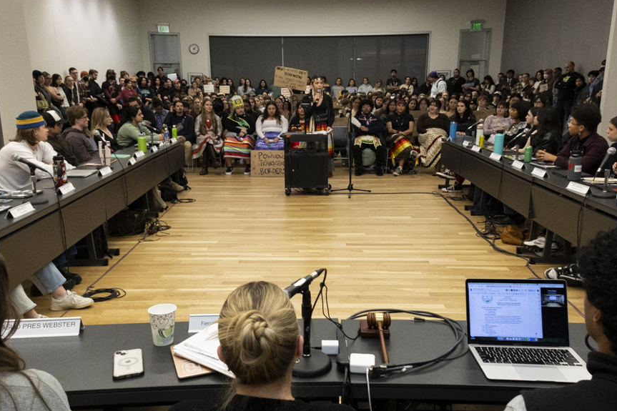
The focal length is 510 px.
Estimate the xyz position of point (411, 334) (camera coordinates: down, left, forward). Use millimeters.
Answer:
(436, -349, 1719)

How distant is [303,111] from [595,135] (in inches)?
177

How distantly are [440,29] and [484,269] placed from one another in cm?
1225

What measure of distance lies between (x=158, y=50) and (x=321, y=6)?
496 cm

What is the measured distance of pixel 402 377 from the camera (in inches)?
58.1

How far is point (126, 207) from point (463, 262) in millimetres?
3177

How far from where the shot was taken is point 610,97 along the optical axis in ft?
23.2

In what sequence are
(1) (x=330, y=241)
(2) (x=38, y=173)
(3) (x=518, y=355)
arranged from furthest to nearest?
1. (1) (x=330, y=241)
2. (2) (x=38, y=173)
3. (3) (x=518, y=355)

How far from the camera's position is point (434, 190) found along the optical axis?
23.1 feet

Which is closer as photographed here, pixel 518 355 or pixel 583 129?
pixel 518 355

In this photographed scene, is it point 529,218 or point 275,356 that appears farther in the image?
point 529,218

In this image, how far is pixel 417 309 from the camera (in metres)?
3.31

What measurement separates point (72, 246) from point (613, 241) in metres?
3.96

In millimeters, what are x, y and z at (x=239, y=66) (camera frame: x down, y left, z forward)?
(-4173, 2056, 15258)

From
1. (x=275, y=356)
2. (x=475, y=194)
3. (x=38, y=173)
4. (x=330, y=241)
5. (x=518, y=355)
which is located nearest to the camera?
(x=275, y=356)

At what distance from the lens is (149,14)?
14813mm

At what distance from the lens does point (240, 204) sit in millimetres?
6194

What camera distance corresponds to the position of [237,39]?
1511 cm

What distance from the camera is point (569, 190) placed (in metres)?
3.58

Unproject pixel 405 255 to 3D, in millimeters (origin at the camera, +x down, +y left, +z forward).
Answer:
(426, -826, 4319)

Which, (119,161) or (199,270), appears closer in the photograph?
(199,270)

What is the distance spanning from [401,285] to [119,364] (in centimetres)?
249

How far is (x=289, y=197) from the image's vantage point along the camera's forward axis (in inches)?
260
